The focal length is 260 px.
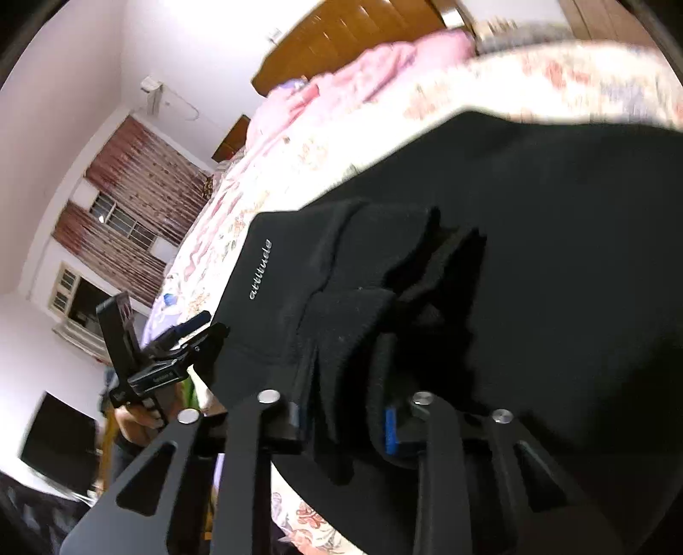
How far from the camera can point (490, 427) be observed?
63mm

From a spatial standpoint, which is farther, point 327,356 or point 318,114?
point 318,114

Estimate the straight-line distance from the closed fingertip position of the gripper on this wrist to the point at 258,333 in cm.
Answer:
11.7

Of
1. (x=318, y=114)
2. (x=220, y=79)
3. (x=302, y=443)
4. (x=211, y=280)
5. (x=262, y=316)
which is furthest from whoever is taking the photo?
(x=220, y=79)

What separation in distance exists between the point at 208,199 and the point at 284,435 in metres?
4.596

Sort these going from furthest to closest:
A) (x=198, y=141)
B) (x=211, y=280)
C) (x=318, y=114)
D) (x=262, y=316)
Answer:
1. (x=198, y=141)
2. (x=318, y=114)
3. (x=211, y=280)
4. (x=262, y=316)

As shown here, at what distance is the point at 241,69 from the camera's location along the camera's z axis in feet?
5.645

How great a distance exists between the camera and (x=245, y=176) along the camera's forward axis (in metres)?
1.135

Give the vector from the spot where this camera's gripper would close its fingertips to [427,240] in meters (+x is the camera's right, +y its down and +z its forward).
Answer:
(0.042, -0.059, 0.001)

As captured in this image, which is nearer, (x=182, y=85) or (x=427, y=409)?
(x=427, y=409)

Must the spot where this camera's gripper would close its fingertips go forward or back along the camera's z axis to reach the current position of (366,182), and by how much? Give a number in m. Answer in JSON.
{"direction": "forward", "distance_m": 0.103}

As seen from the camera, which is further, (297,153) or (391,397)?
(297,153)

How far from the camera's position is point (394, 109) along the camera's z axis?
1.072 ft

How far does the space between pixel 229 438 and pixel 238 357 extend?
0.181 metres

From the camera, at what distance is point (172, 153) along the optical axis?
3.374 metres

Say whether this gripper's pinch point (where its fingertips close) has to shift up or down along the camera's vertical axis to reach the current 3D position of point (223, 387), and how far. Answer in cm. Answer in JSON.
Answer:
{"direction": "down", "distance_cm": 6.2}

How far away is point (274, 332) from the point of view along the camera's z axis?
203 millimetres

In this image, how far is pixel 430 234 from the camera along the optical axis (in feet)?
0.430

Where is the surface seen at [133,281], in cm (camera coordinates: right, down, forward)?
(-337.2, -3.2, 325.2)

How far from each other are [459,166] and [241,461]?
20.1 cm

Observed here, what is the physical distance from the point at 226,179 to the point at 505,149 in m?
1.483

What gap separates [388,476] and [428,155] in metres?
0.221

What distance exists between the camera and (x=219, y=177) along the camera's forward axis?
325.5 centimetres

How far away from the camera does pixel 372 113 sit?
0.370 metres

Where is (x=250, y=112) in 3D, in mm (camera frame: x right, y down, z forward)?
(-1017, -1873, 2310)

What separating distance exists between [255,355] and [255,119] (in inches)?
74.76

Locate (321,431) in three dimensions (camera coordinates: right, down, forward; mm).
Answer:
(-9, 62, 97)
